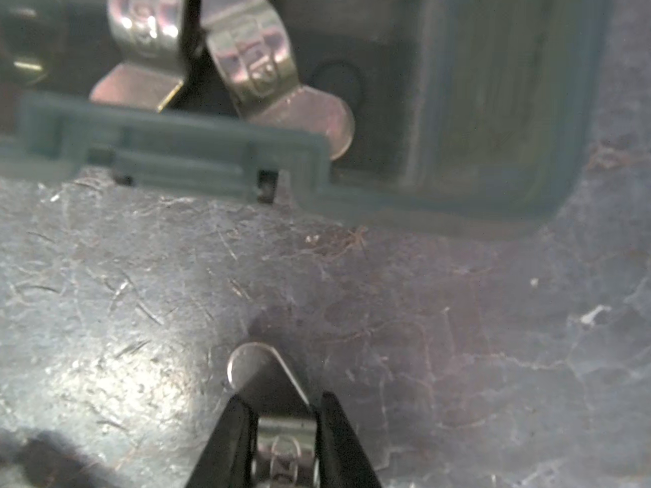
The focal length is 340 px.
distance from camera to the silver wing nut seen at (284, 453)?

Looks like 0.083 m.

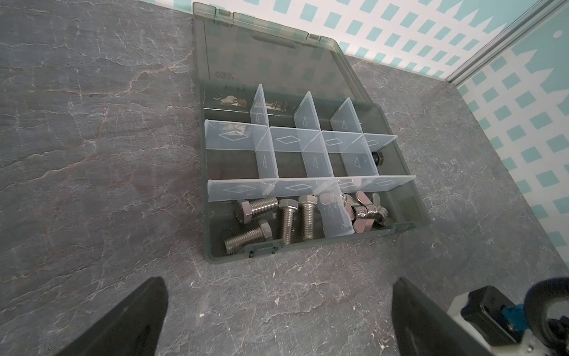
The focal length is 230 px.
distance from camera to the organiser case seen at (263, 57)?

Looks like 0.398 m.

